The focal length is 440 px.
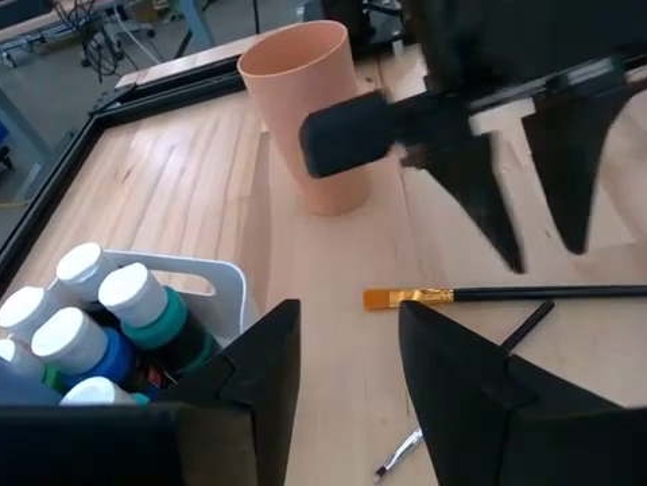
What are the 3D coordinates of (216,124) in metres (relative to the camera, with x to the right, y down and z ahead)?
(-0.131, -0.143, 0.528)

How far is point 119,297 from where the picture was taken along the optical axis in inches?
8.23

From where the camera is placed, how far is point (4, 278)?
1.367ft

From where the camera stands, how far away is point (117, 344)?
220 millimetres

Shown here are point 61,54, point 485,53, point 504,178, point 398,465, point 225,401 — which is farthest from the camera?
point 61,54

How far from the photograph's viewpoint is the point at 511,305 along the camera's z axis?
26.6 cm

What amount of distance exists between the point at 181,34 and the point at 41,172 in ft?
5.325

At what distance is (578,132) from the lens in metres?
0.190

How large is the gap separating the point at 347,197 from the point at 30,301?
225 millimetres

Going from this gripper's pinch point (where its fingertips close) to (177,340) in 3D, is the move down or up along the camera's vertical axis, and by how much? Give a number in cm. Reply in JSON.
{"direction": "down", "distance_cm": 3.3}

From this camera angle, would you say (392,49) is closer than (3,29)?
Yes

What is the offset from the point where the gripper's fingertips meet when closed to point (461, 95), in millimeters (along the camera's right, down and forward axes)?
(51, -83, 77)

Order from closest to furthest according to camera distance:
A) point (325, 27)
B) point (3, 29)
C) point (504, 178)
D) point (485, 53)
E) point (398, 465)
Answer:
point (485, 53) < point (398, 465) < point (325, 27) < point (504, 178) < point (3, 29)

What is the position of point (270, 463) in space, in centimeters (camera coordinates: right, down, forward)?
(-0.9, 3.7, 7.2)

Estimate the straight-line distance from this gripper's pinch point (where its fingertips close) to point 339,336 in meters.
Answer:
0.177

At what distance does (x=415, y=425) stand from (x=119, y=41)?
12.769ft

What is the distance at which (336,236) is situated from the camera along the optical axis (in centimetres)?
34.5

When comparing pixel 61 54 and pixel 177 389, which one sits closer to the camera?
pixel 177 389

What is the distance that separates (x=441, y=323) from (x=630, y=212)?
270mm

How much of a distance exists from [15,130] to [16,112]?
98 millimetres

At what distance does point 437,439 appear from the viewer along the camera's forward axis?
0.270 ft

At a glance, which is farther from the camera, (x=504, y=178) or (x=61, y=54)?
(x=61, y=54)

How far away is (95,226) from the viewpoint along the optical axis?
44.9 cm

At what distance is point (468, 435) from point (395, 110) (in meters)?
0.142

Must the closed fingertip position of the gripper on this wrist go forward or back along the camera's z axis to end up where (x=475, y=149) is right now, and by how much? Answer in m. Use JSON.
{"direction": "forward", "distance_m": 0.075}

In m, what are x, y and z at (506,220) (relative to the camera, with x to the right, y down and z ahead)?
(0.084, -0.010, 0.204)

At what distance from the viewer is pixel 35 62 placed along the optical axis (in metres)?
4.081
